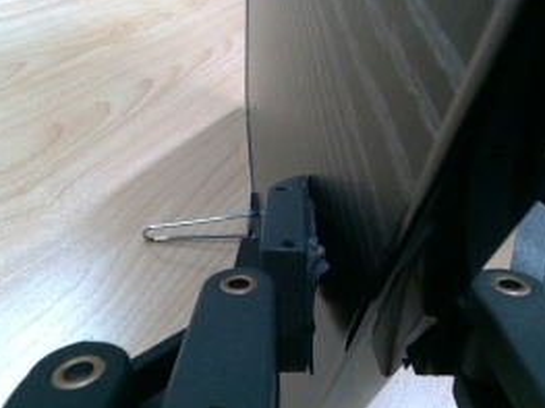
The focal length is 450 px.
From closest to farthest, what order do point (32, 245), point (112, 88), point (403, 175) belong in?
1. point (403, 175)
2. point (32, 245)
3. point (112, 88)

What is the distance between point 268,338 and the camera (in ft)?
0.211

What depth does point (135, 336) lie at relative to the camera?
0.824 ft

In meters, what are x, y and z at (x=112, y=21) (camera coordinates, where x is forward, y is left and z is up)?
(0.412, 0.142, 0.163)

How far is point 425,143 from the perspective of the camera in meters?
0.055

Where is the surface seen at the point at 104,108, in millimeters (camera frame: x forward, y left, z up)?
(345, 125, 71)

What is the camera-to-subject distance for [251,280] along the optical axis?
7.9 cm

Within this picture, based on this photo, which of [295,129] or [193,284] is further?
[193,284]

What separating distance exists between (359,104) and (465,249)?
32mm

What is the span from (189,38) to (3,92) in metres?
0.178

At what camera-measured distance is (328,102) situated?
0.340 ft

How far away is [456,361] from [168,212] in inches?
9.90

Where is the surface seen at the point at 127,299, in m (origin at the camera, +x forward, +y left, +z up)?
(0.262, 0.082, -0.055)

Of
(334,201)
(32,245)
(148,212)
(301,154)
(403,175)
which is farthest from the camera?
(148,212)

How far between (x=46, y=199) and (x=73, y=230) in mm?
27

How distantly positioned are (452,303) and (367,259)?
0.016 metres

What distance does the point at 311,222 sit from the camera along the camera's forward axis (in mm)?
100

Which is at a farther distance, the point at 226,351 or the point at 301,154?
the point at 301,154

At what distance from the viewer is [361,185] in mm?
78

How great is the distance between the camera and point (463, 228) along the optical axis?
0.060 meters

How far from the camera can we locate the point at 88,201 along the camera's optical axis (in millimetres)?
291

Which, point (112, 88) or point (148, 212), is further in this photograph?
point (112, 88)

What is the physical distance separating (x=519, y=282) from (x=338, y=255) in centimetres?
3.3
